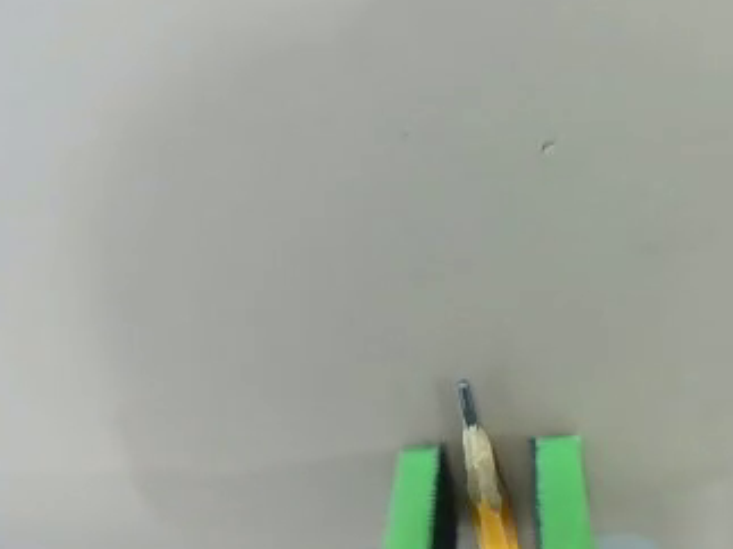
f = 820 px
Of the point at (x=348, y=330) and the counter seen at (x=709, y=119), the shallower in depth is the counter seen at (x=709, y=119).
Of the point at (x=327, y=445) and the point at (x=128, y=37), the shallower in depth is the point at (x=128, y=37).
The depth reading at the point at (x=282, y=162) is 5 in.
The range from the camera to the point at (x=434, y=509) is 5 in.
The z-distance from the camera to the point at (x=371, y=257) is 6 in.
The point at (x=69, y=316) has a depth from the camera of 6 in.
